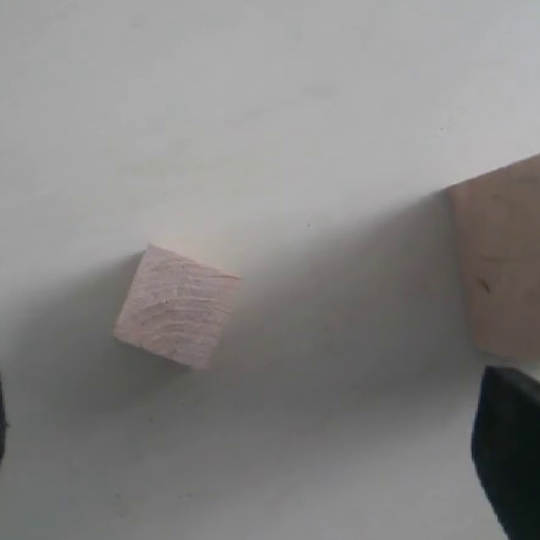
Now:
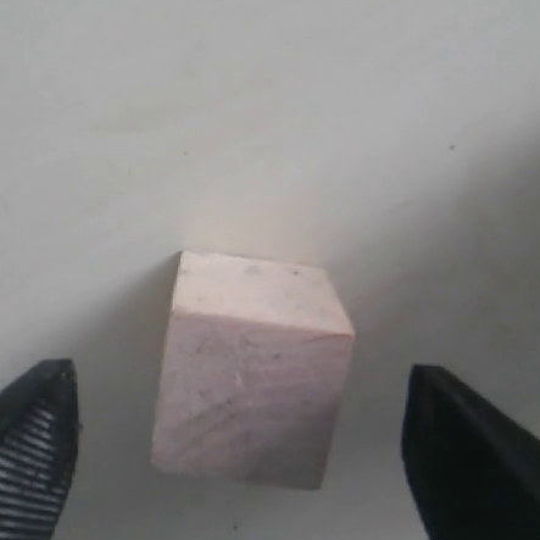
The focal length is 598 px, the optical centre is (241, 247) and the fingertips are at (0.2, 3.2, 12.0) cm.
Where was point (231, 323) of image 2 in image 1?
[177, 257]
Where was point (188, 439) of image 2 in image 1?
[139, 321]
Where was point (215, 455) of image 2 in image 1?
[152, 334]
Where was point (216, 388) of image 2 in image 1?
[162, 292]
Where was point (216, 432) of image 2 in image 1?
[156, 320]
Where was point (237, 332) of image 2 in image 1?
[179, 263]
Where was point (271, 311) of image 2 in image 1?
[199, 259]
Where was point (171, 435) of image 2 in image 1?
[130, 317]
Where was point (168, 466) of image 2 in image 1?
[125, 336]
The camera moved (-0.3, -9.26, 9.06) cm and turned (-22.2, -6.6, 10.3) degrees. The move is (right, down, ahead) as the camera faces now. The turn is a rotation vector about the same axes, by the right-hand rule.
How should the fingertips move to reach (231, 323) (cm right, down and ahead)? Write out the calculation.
Match in image 1: (177, 257)
Lens distortion: small
Without the rotation = (177, 257) rotated by (22.2, 6.6, -10.3) degrees = (226, 22)
Shift in y = 22 - 323 = -301 px
Pixels from centre = 22 - 247 = -225 px
Depth = (focal length * move down - pixels from centre * move ahead) / shift = (598 * (-9.26) - (-225) * 9.06) / (-301) = (-5537.48 - (-2038.5)) / (-301) = -3498.98 / (-301) = 11.6 cm
Right of the camera = (x - centre x) * depth / focal length = (231 - 241) * 11.6 / 598 = -0.2 cm
Down from the camera = (y - centre y) * depth / focal length = (323 - 247) * 11.6 / 598 = 1.5 cm
From the fingertips = (right, down, depth) - fingertips = (-0.2, 1.5, 11.6) - (0.2, 3.2, 12.0) = (-0.4, -1.7, -0.4) cm
If I closed now, would that point be between the fingertips? maybe
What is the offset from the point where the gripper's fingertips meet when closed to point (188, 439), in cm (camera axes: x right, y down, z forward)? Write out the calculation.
Match in image 1: (139, 321)
Lens distortion: small
Without the rotation = (139, 321) rotated by (22.2, 6.6, -10.3) degrees = (202, 98)
Shift in y = 98 - 439 = -341 px
Pixels from centre = 98 - 247 = -149 px
Depth = (focal length * move down - pixels from centre * move ahead) / shift = (598 * (-9.26) - (-149) * 9.06) / (-341) = (-5537.48 - (-1349.94)) / (-341) = -4187.54 / (-341) = 12.3 cm
Right of the camera = (x - centre x) * depth / focal length = (188 - 241) * 12.3 / 598 = -1.1 cm
Down from the camera = (y - centre y) * depth / focal length = (439 - 247) * 12.3 / 598 = 3.9 cm
From the fingertips = (right, down, depth) - fingertips = (-1.1, 3.9, 12.3) - (0.2, 3.2, 12.0) = (-1.3, 0.7, 0.3) cm
If I closed now, would that point be between the fingertips? yes
